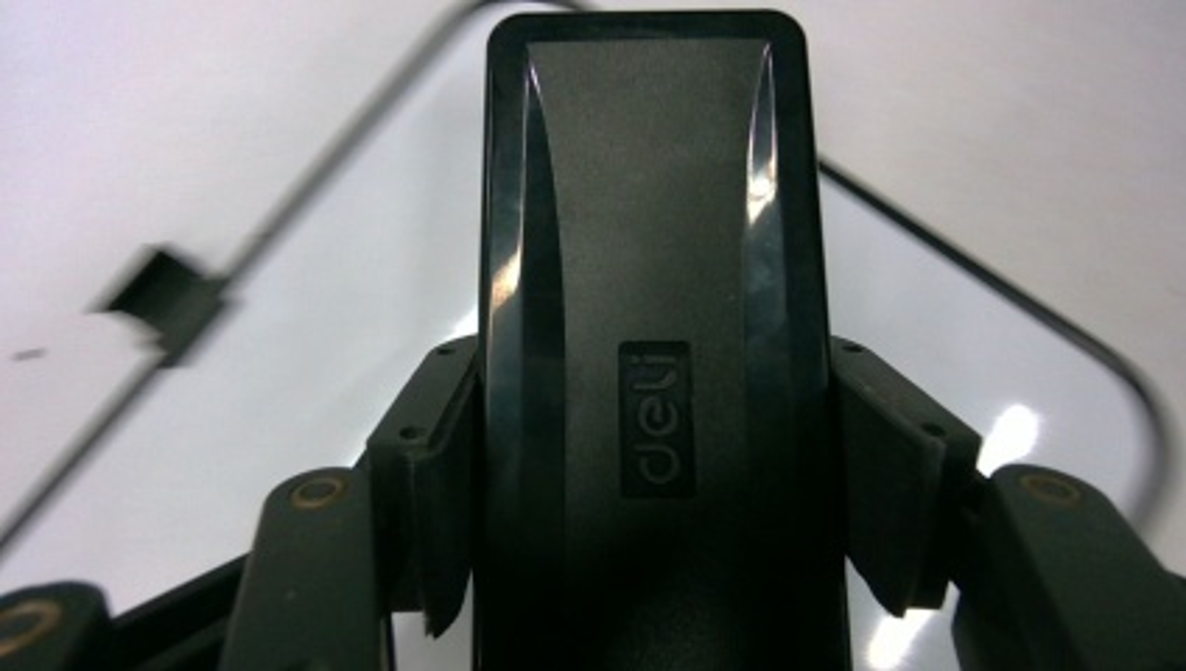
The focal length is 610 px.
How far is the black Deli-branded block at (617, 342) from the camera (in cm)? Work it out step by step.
Physical span ≈ 4.5 cm
Endpoints: (481, 344), (827, 339)
Apparent span = √((827 - 481)² + (344 - 339)²) = 346 px
Distance from the camera = focal length · physical span / apparent span = 610 · 4.5 / 346 = 7.9 cm
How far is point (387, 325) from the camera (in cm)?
11.6
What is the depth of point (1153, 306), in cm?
11.8
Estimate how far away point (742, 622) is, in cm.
7.3
